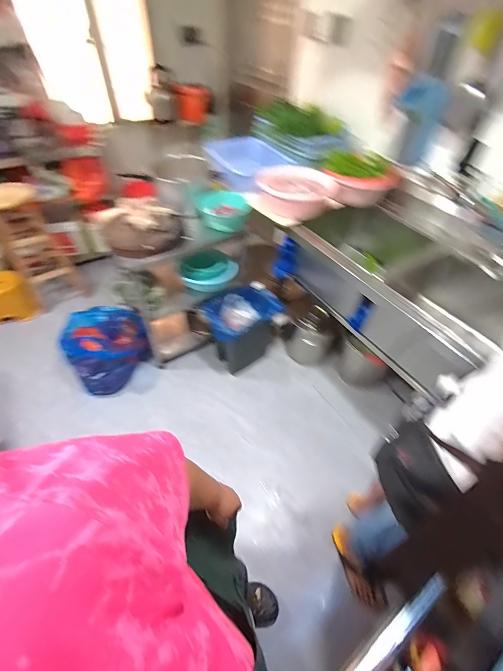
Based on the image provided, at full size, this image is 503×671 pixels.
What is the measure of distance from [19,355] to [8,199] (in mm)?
883

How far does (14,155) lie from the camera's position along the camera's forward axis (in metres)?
1.667

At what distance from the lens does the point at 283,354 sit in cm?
174.2

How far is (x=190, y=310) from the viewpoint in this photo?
1553 millimetres

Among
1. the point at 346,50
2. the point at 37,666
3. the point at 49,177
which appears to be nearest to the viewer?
the point at 37,666

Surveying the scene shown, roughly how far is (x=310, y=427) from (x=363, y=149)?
4.531 ft

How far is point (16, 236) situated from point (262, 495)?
208.8cm

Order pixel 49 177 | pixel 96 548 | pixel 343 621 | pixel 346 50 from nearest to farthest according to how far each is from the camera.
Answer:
1. pixel 96 548
2. pixel 343 621
3. pixel 346 50
4. pixel 49 177

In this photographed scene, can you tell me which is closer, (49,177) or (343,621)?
(343,621)

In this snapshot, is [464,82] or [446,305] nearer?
[464,82]

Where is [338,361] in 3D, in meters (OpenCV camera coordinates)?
(0.484, 0.143, 1.652)

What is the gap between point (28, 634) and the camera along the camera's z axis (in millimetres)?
126

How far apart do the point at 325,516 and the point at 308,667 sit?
46.0cm

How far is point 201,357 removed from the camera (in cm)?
173.0

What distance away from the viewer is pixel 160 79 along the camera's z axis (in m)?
2.102

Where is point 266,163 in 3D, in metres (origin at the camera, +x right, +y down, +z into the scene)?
(0.082, -0.922, 1.593)

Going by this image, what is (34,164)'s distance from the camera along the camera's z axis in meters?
1.715

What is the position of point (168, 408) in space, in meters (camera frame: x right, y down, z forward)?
(-0.448, 0.395, 1.606)

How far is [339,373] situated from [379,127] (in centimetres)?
120.8

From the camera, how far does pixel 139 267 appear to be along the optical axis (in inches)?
49.11

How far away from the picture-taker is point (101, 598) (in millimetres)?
153

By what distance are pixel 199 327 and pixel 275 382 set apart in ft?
1.746
